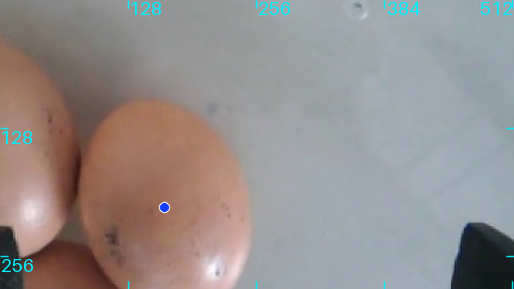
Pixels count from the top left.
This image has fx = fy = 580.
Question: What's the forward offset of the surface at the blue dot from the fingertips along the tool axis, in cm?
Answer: 1.5

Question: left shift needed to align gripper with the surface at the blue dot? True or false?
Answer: True.

